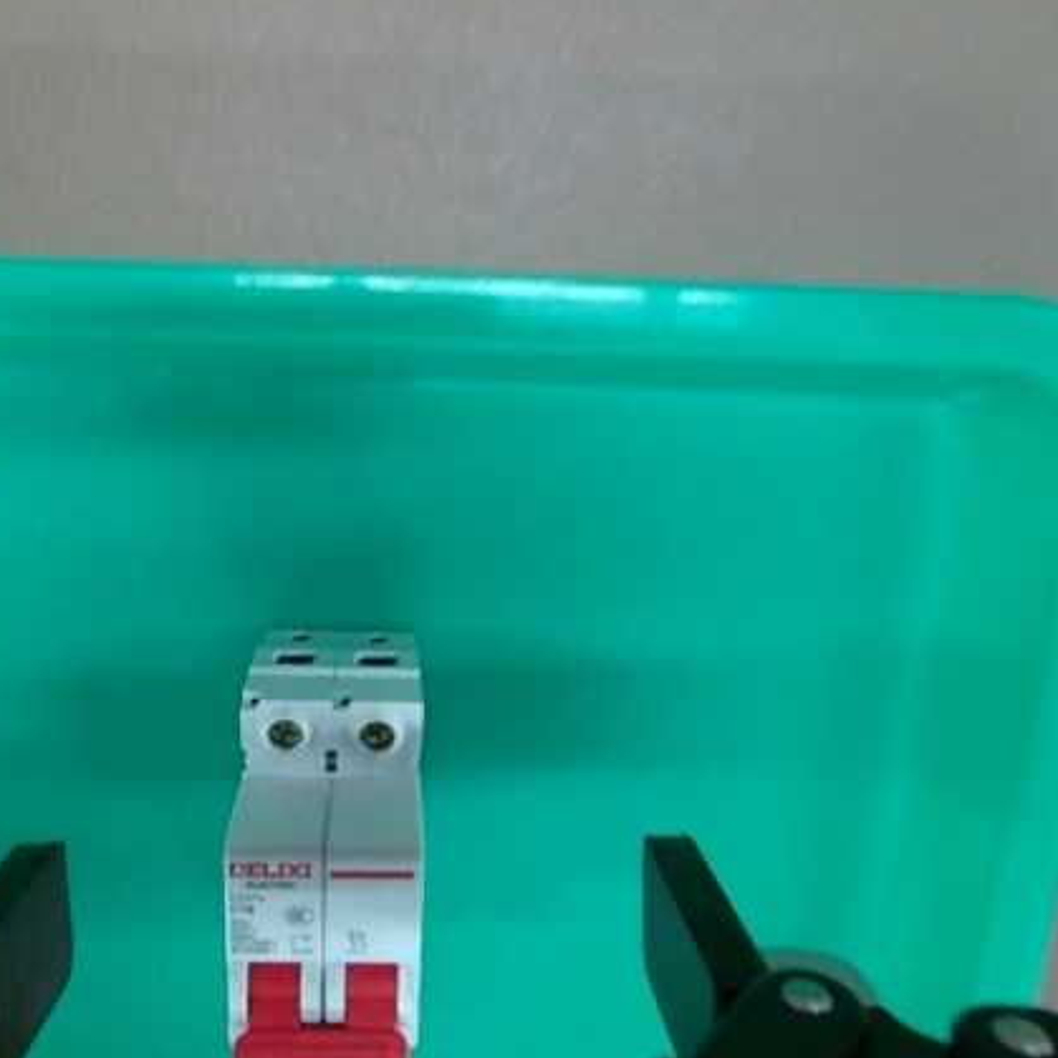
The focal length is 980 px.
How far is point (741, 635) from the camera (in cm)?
23.5
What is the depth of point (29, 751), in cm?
23.7
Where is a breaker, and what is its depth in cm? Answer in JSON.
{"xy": [326, 832], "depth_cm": 17.8}
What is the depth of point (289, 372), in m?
0.216
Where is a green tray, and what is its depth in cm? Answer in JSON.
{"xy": [758, 566], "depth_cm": 23.1}
